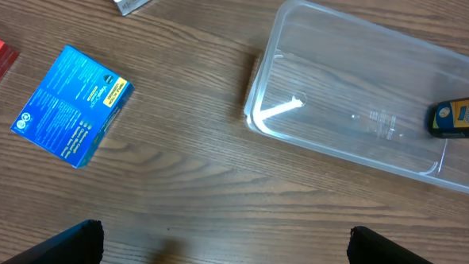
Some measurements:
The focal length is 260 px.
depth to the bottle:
325 mm
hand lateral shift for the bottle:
294 mm right
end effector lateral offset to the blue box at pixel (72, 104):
166 mm left
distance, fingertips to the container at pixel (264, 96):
264 mm
